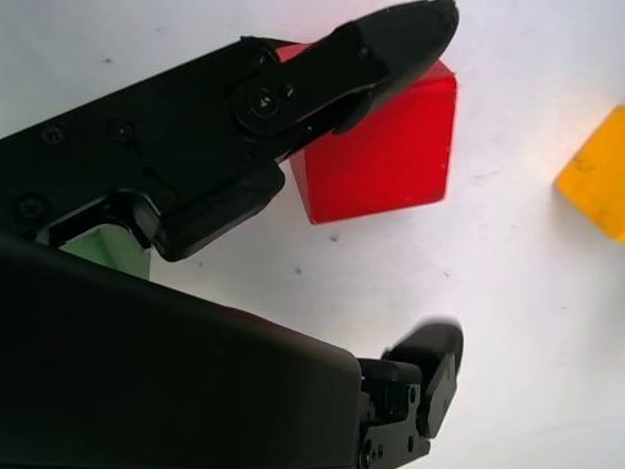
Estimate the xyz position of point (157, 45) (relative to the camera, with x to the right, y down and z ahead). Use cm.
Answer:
(-5.3, -6.4, 17.2)

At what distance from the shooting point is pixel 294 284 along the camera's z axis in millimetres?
257

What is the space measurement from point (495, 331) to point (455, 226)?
4.14 inches

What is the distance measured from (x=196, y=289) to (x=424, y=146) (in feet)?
0.449

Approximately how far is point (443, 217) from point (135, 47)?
157 mm

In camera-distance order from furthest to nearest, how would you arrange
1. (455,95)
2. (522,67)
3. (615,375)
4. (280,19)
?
(615,375) → (522,67) → (280,19) → (455,95)

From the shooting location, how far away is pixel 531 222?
265mm

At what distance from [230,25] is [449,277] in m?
0.177

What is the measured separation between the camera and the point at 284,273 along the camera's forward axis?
0.251m

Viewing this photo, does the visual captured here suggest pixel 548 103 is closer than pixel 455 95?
No

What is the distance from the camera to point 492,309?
1.007 feet

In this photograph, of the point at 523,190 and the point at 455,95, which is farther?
the point at 523,190

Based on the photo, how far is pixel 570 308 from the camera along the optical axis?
324mm

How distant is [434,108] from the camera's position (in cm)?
15.2

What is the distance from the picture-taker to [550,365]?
1.199 feet

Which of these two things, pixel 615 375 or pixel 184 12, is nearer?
pixel 184 12

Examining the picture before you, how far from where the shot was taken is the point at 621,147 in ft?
0.717

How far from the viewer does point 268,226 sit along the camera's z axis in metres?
0.230

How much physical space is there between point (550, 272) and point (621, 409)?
0.237 m

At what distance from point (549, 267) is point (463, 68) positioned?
0.482ft

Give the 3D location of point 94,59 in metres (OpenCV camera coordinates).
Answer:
(-0.074, -0.059, 0.171)

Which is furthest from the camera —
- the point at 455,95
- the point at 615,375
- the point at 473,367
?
the point at 615,375

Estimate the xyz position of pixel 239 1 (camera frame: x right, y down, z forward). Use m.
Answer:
(-0.025, -0.078, 0.168)
